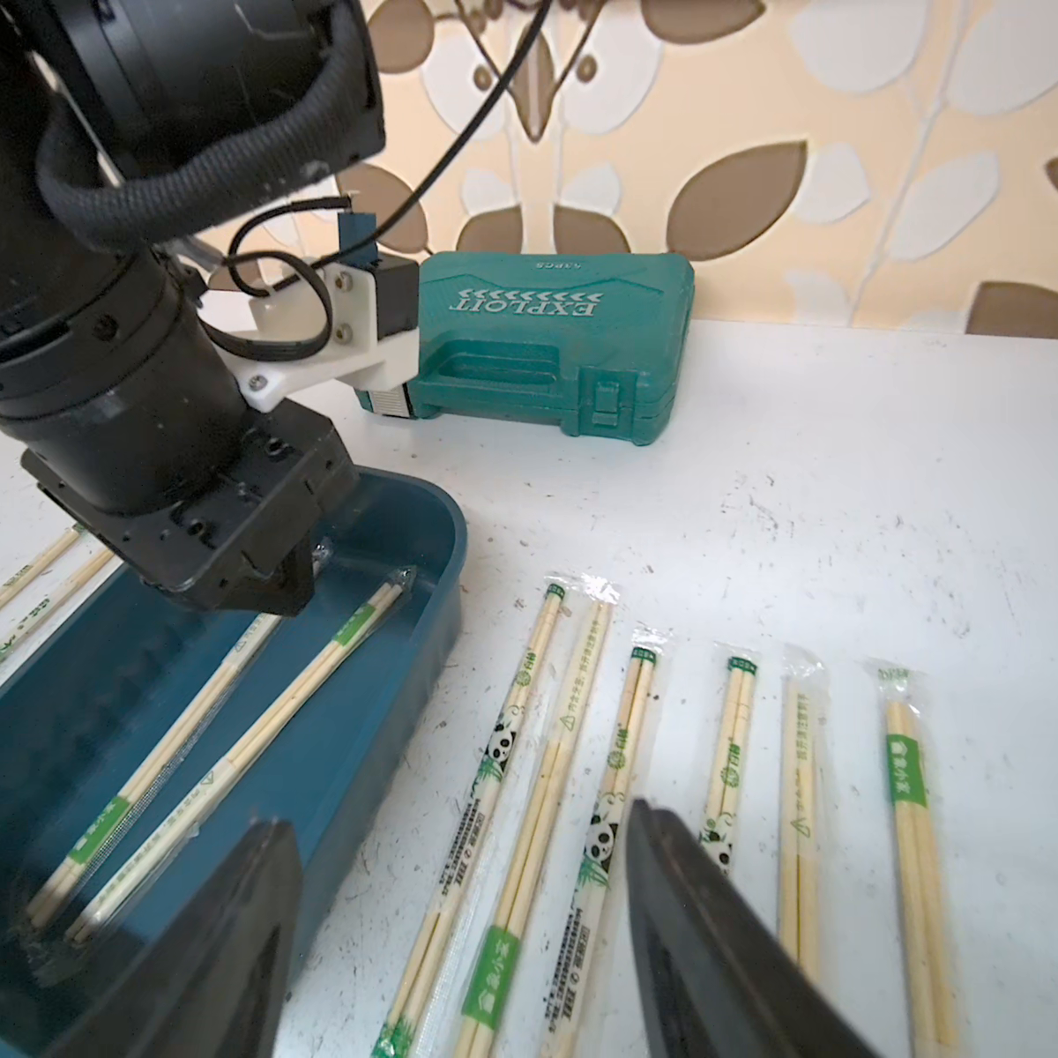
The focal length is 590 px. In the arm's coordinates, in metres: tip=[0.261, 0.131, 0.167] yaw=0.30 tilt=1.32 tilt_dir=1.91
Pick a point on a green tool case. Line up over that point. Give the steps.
Green tool case: at (552, 339)
Where the gripper would land: below the image
Gap right in the image ≈ 0.057 m
Gap up in the image ≈ 0.363 m
Image right, in the arm's axes = (cos(yaw), sin(yaw)) = (cos(0.30), sin(0.30)) = (0.955, 0.296)
Image up, in the arm's axes = (-sin(yaw), cos(yaw)) = (-0.296, 0.955)
Move = gap right · image right + gap up · image up = 0.057 · (0.955, 0.296) + 0.363 · (-0.296, 0.955) = (-0.053, 0.364) m
Goal = tip + move = (0.261, 0.131) + (-0.053, 0.364) = (0.208, 0.495) m
Length of the move = √((-0.053)² + 0.364²) = 0.368 m
Lined up to begin with (within 0.02 m)? 0.368 ≥ 0.02, so no
